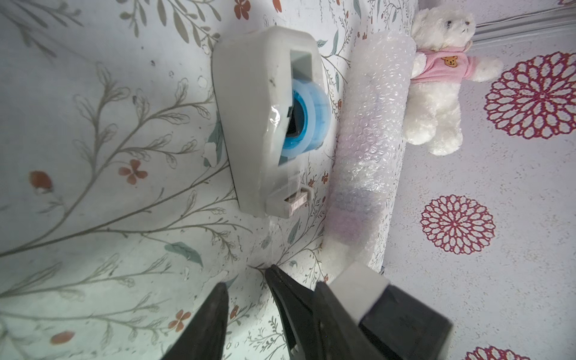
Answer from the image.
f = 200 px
Given the bubble wrap located at [371, 118] and the point at [480, 68], return the one closer to the camera. Answer: the bubble wrap located at [371, 118]
Given the point at [257, 21] and the wine bottle located at [352, 206], return the one closer to the camera. Answer: the point at [257, 21]
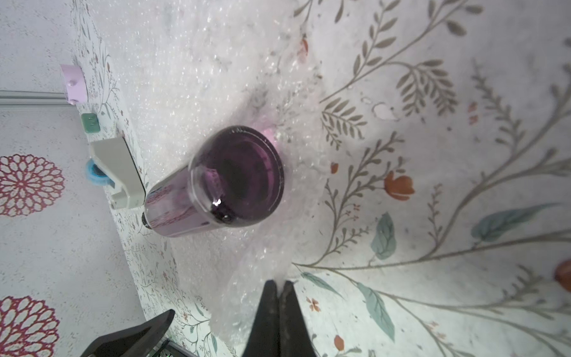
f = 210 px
Given the point at [386, 151] and the white-grey tape dispenser located at [118, 171], return the one closer to the camera. Answer: the point at [386, 151]
Given the point at [388, 95] and the point at [306, 259], return the one closer to the camera. Answer: the point at [388, 95]
